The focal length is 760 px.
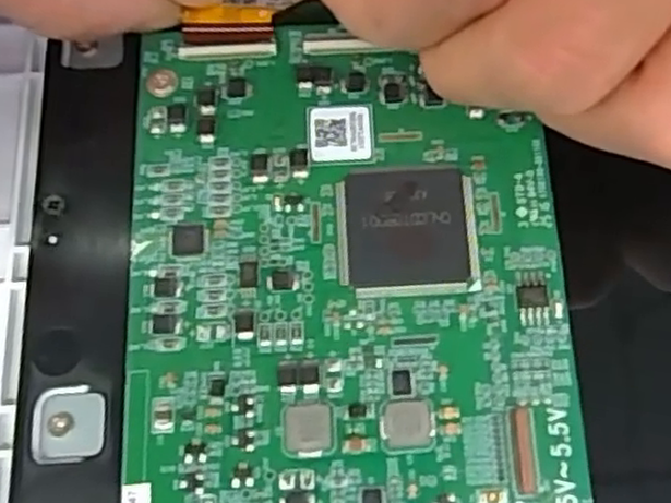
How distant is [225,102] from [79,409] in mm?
57

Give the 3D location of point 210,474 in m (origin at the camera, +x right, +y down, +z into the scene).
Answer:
(-0.019, 0.033, 0.116)

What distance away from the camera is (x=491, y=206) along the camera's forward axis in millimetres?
127

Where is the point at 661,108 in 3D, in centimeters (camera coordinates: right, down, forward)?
(4.1, -1.8, 9.4)

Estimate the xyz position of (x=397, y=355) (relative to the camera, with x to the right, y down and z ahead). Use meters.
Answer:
(0.010, 0.016, 0.120)

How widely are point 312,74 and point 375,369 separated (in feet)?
0.17

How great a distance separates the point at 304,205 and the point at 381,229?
0.01 m

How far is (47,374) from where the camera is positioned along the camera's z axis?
0.418ft

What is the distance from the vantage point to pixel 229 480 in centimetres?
11.5

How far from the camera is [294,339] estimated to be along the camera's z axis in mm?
122

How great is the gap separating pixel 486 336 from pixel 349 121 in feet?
0.14

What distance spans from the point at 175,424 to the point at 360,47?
0.234 feet

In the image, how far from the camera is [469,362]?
0.389 ft

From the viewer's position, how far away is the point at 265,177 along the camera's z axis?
5.16 inches

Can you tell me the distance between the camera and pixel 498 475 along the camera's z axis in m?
0.11

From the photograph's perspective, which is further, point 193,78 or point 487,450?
point 193,78

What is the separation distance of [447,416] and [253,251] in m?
0.04

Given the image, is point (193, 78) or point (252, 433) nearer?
point (252, 433)

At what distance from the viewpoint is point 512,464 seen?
113 mm

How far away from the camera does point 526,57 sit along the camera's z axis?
0.10 meters

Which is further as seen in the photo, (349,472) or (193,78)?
(193,78)
